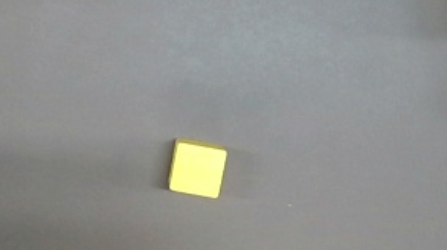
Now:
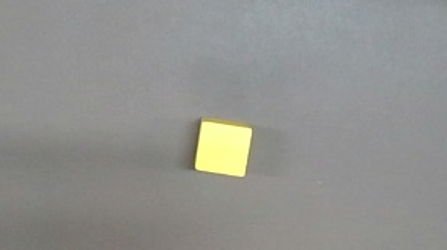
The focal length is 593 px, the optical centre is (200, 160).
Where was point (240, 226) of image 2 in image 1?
[211, 246]
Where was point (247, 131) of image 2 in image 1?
[222, 154]
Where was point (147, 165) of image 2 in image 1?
[120, 183]
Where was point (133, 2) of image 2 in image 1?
[112, 22]
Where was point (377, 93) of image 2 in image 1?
[347, 120]
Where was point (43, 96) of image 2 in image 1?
[18, 112]
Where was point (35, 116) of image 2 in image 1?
[9, 131]
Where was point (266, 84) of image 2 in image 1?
[240, 107]
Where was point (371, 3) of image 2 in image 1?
[344, 33]
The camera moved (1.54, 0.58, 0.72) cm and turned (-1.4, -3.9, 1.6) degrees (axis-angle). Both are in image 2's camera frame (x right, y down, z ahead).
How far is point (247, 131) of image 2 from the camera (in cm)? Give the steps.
In image 1: (222, 154)
Lens distortion: small
Corrected for the turn = (222, 154) rotated by (1.4, 3.9, -1.6) degrees = (262, 138)
Shift in x = 262 − 247 = 15 px
Pixels from centre = 262 − 200 = 62 px
Depth = (focal length × move right − pixels from centre × move ahead) ÷ shift = (593 × 1.54 − 62 × 0.72) ÷ 15 = (913.22 − 44.64) ÷ 15 = 868.58 ÷ 15 = 57.9 cm
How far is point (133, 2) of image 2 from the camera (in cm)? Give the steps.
In image 1: (112, 22)
Lens distortion: small
Corrected for the turn = (112, 22) rotated by (1.4, 3.9, -1.6) degrees = (149, 10)
Shift in x = 149 − 133 = 16 px
Pixels from centre = 149 − 200 = -51 px
Depth = (focal length × move right − pixels from centre × move ahead) ÷ shift = (593 × 1.54 − (-51) × 0.72) ÷ 16 = (913.22 − (-36.72)) ÷ 16 = 949.94 ÷ 16 = 59.4 cm
